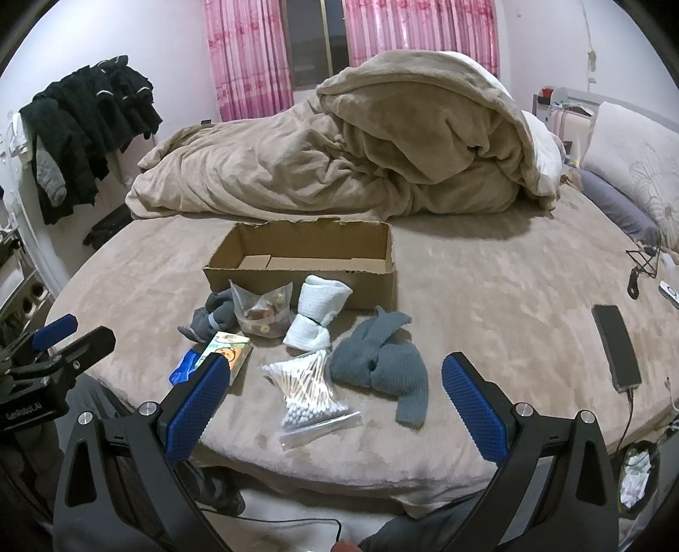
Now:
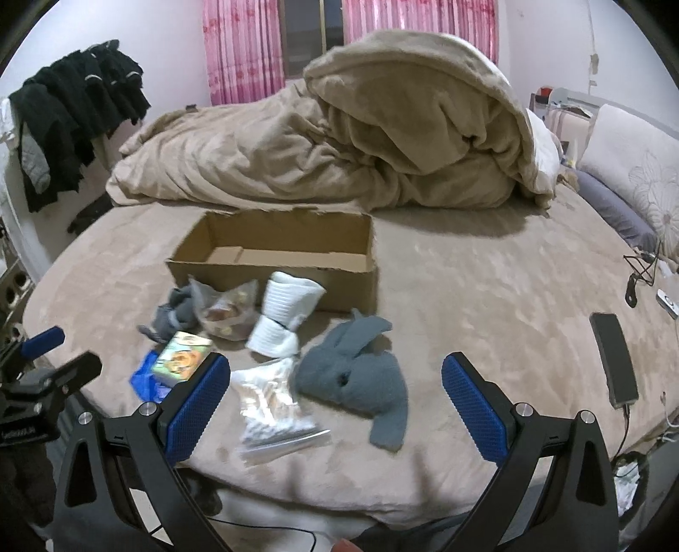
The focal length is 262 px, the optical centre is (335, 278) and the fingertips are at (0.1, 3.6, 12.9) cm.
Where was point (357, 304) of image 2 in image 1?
[380, 302]
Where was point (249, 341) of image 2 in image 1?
[286, 337]
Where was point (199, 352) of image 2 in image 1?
[239, 349]
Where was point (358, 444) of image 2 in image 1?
[386, 423]
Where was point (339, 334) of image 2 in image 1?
[365, 328]
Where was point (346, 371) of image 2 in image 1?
[374, 357]
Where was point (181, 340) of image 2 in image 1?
[222, 339]
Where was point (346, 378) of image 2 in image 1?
[374, 364]
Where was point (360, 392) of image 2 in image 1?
[386, 376]
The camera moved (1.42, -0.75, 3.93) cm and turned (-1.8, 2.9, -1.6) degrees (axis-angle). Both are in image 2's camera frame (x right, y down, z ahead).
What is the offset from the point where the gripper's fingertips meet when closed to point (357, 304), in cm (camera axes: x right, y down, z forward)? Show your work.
Match in image 1: (380, 302)
Lens distortion: small
With the camera's turn undone = (380, 302) rotated by (1.8, -2.9, 1.6) degrees = (366, 295)
Parallax in x = 366 − 357 = 9 px, too small to triangulate
Depth ≈ 28.6 cm
Right of the camera = (x − centre x) × depth / focal length = (357 − 335) × 28.6 / 262 = 2.4 cm
Down from the camera = (y − centre y) × depth / focal length = (304 − 278) × 28.6 / 262 = 2.8 cm
Offset = (right, down, depth) − fingertips = (2.4, 2.8, 28.6) − (0.1, 3.6, 12.9) = (2.3, -0.8, 15.7) cm
Would closing now pinch that exact spot? no
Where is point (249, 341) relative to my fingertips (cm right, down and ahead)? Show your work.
Match in image 1: (286, 337)
Lens distortion: too large to triangulate
Depth ≈ 25.1 cm
Right of the camera ≈ -8.7 cm
Down from the camera ≈ 6.5 cm
Offset = (right, down, depth) − fingertips = (-8.7, 6.5, 25.1) − (0.1, 3.6, 12.9) = (-8.8, 2.9, 12.2) cm
Would closing now pinch that exact spot? no
